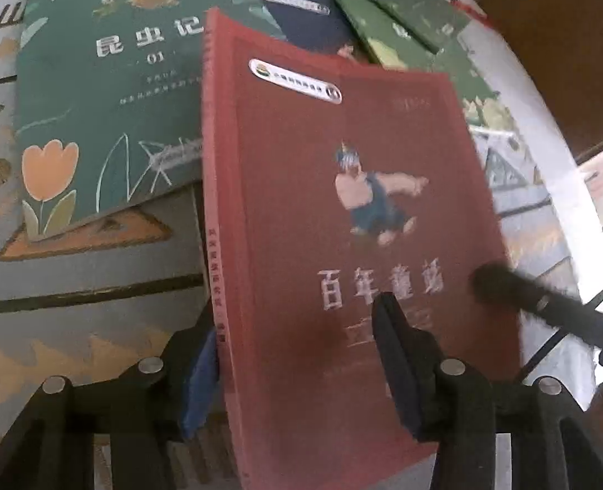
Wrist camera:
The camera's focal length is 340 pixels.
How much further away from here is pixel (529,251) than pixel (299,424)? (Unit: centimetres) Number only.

12.2

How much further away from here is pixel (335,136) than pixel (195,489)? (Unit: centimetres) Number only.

4.8

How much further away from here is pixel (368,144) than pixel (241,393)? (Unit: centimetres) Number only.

6.7

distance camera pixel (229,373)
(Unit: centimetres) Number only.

10.0

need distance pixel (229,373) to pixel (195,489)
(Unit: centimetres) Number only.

6.9

